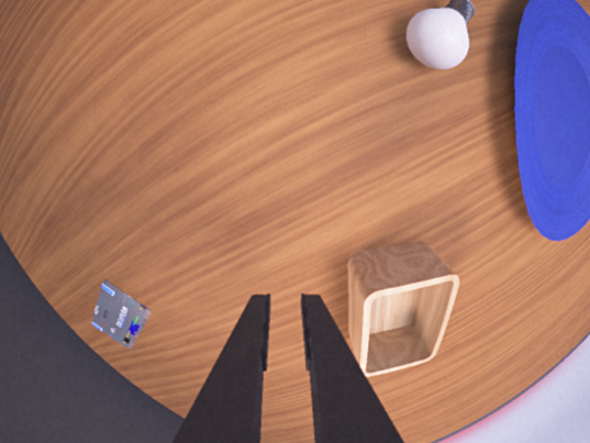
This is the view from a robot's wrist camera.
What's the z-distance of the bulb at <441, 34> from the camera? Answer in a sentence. The range from the camera to the bulb at <441, 34> is 9.5 cm.
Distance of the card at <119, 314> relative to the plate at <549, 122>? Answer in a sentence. The card at <119, 314> lies at a distance from the plate at <549, 122> of about 44.5 cm.
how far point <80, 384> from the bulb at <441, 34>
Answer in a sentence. In the real scene, point <80, 384> and the bulb at <441, 34> are separated by 51.0 cm, point to point.
